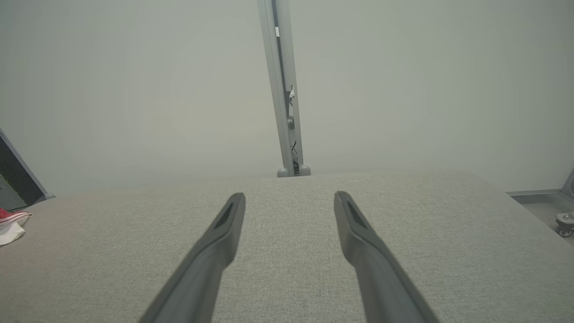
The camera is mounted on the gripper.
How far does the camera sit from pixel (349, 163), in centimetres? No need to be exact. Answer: 75 centimetres
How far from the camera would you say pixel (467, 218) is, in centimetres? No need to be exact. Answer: 30 centimetres
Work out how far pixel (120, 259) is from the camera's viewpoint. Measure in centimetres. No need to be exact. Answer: 30 centimetres
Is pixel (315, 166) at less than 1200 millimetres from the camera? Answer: yes
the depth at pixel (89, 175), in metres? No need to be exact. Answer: 0.81 metres
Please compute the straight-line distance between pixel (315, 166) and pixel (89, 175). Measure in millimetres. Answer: 835 millimetres
